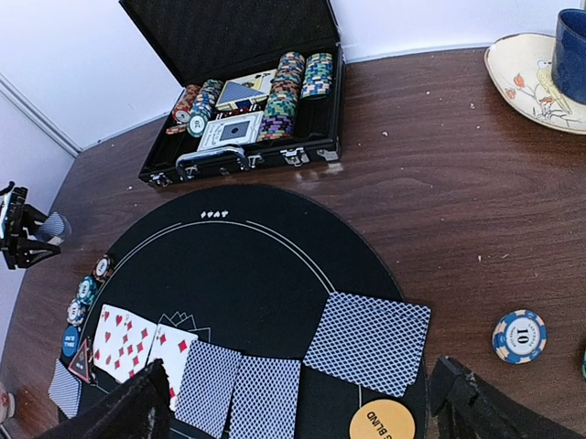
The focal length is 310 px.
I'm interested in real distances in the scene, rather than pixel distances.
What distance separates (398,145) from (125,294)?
1.234 feet

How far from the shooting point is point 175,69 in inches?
18.71

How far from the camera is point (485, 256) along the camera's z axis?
8.91 inches

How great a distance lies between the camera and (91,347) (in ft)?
1.081

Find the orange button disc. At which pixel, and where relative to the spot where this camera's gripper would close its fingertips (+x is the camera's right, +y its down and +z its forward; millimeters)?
[382,422], offset (60, 96, 97)

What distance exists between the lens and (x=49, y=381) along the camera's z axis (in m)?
0.332

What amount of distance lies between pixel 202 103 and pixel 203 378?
14.92 inches

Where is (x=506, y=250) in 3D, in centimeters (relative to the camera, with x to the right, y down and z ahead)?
(17.7, 2.8, 22.1)

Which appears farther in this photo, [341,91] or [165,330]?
[341,91]

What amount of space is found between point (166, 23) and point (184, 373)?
489 millimetres

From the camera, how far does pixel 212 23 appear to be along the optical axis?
0.397 m

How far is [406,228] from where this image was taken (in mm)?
268

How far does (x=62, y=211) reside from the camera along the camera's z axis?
0.562 metres

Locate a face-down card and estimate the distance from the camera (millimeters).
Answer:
[368,343], 227 millimeters

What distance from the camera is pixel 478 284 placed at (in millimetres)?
218

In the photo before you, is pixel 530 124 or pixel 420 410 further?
pixel 530 124

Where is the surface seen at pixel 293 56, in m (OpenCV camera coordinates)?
(-0.006, -0.231, 0.405)

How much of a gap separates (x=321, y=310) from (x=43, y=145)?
0.855 metres

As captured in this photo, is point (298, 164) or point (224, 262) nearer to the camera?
point (224, 262)
